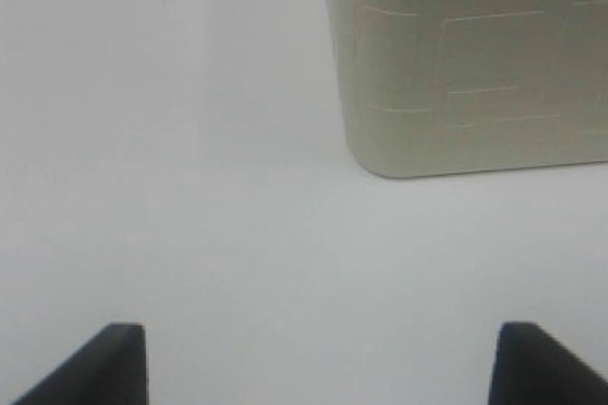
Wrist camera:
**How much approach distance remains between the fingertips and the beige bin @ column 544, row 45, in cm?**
24.9 cm

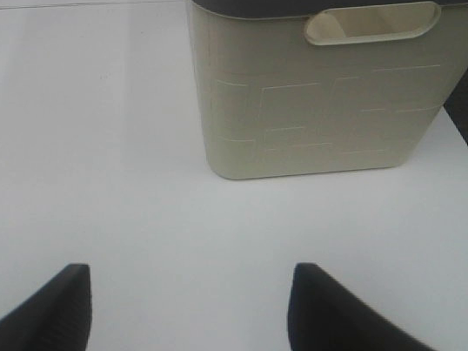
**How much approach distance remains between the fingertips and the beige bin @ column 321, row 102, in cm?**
24.9 cm

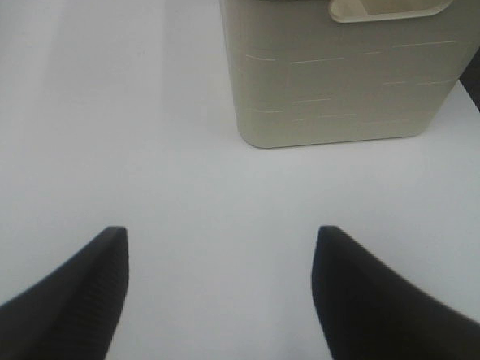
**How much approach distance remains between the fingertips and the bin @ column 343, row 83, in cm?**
25.4 cm

